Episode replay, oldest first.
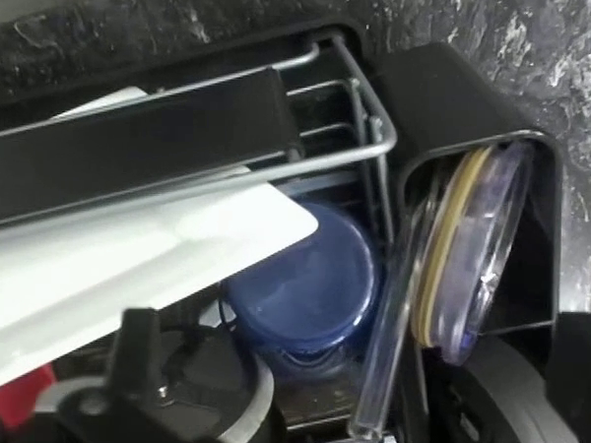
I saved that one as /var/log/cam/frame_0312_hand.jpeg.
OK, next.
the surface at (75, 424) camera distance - 106 millimetres
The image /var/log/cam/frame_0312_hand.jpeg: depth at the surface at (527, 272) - 328 millimetres
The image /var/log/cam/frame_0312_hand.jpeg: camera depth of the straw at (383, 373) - 234 millimetres
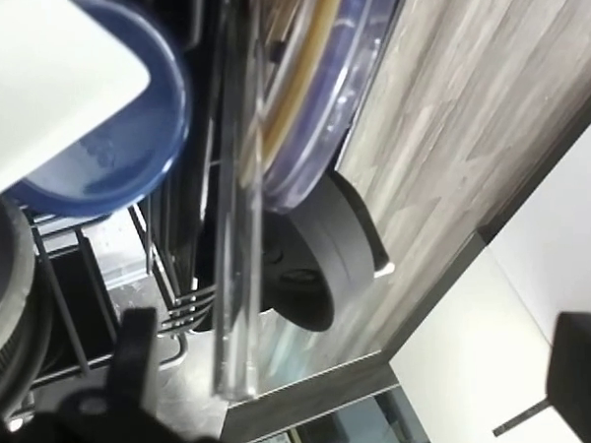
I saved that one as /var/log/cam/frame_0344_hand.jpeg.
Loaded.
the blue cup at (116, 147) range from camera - 191 millimetres
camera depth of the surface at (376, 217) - 3543 millimetres
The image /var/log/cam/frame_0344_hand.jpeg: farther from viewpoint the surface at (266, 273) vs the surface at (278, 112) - The surface at (266, 273)
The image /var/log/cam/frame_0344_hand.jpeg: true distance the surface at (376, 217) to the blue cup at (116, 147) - 3381 millimetres
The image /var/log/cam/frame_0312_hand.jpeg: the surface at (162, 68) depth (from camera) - 373 millimetres
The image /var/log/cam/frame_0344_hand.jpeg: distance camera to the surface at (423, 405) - 5365 millimetres
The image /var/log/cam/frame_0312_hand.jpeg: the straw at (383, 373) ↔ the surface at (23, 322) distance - 122 millimetres
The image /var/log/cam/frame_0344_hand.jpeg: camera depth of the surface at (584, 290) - 3780 millimetres
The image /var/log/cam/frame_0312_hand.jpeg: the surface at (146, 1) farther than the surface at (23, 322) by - 152 millimetres
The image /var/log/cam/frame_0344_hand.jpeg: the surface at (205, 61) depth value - 212 millimetres
